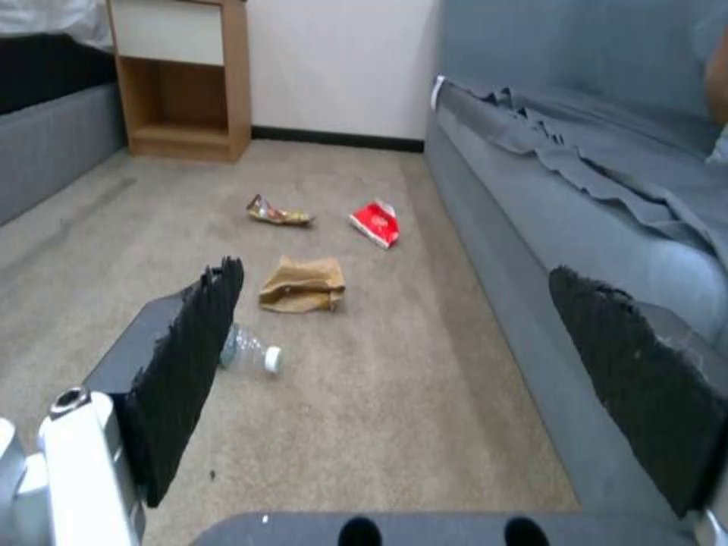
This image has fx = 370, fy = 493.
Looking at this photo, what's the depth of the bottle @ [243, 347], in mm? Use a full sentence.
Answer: The bottle @ [243, 347] appears at a camera distance of 638 millimeters.
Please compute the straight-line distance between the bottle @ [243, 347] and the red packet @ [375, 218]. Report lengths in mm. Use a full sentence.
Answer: Measured in 3D, the distance from the bottle @ [243, 347] to the red packet @ [375, 218] is 559 millimeters.
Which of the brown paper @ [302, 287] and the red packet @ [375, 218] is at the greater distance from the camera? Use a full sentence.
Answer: Of the brown paper @ [302, 287] and the red packet @ [375, 218], the more distant from the viewpoint is the red packet.
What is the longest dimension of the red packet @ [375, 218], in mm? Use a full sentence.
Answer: In the real world, the longest dimension of the red packet @ [375, 218] is about 144 millimeters.
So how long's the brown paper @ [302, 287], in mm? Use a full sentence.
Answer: The overall length of the brown paper @ [302, 287] works out to 169 millimeters.
